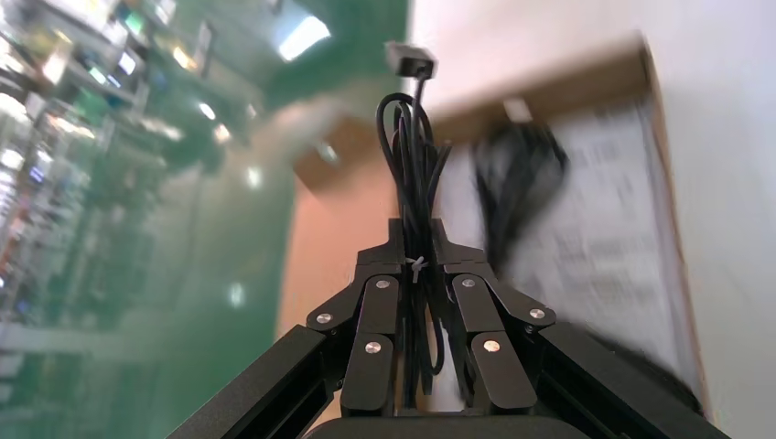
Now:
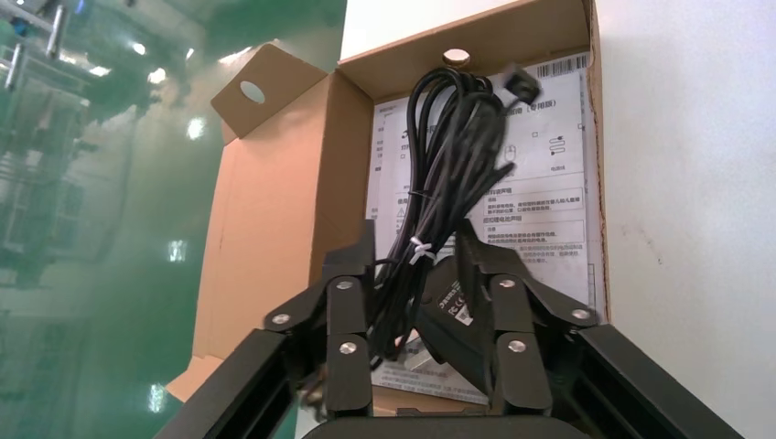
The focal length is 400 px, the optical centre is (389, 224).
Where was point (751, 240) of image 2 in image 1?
out of view
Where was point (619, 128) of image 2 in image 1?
[687, 174]
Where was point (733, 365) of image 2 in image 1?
out of view
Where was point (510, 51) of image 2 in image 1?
[570, 107]
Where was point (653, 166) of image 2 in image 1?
[729, 210]
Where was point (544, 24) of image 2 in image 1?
[604, 82]
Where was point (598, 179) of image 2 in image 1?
[671, 224]
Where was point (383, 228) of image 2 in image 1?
hidden
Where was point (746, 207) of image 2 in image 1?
out of view
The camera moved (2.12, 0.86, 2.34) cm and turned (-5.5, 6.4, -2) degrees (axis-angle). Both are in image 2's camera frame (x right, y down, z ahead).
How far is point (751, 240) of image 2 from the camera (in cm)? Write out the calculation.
In image 1: out of view, so can't triangulate
Depth ~ 19.4 cm
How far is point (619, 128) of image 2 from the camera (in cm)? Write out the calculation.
In image 1: (687, 174)
Lens distortion: small
With the camera's turn undone = (687, 174) rotated by (5.5, -6.4, 2) degrees = (628, 149)
Parallax in y = 149 - 128 = 21 px
Pixels from centre = 149 - 224 = -75 px
Depth = (focal length * move down - pixels from centre * move ahead) / parallax = (400 * 0.86 - (-75) * 2.34) / 21 = (344 - (-175.5)) / 21 = 519.5 / 21 = 24.7 cm
